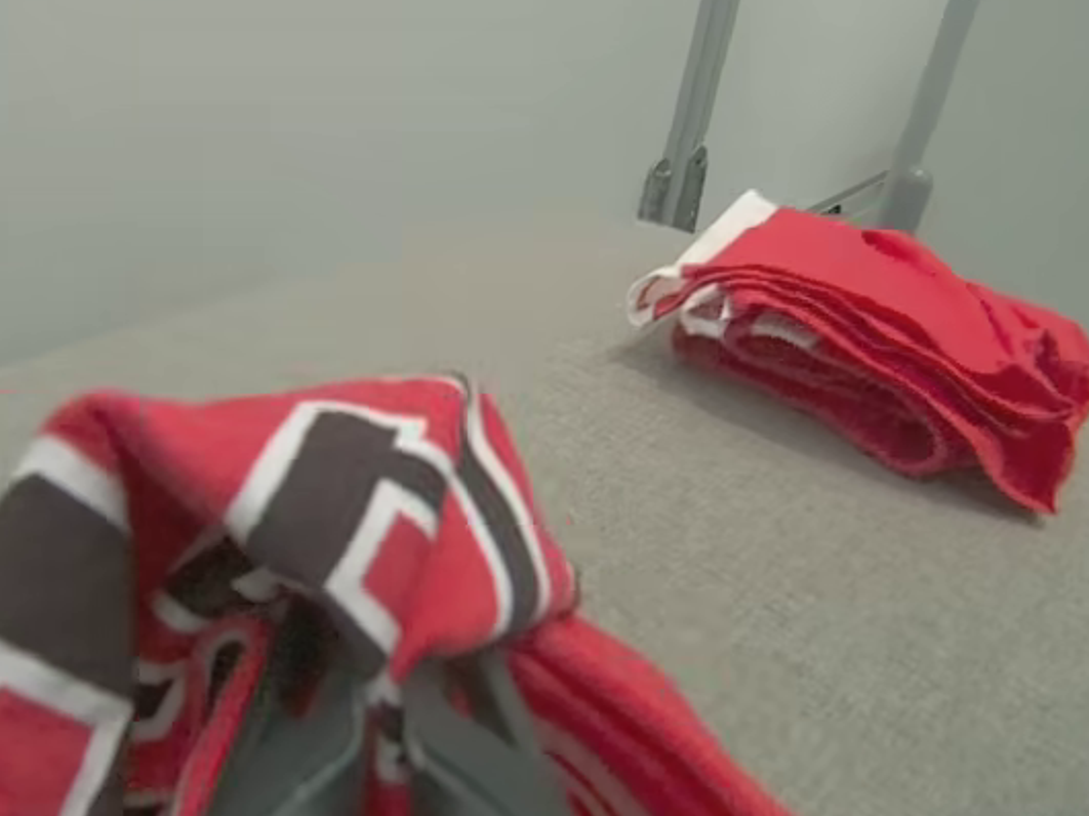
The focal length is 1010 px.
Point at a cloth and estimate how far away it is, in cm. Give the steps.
Position in the image: (944, 370)
Edge pixels: (691, 245), (1076, 443)
Apparent size = sqrt((1076 - 691)^2 + (443 - 245)^2) = 433 px
True size: about 14.2 cm
Distance = focal length * true size / apparent size = 1010 * 14.2 / 433 = 33.1 cm
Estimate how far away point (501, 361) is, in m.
0.37
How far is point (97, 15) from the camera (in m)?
0.63
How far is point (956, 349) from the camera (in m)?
0.33
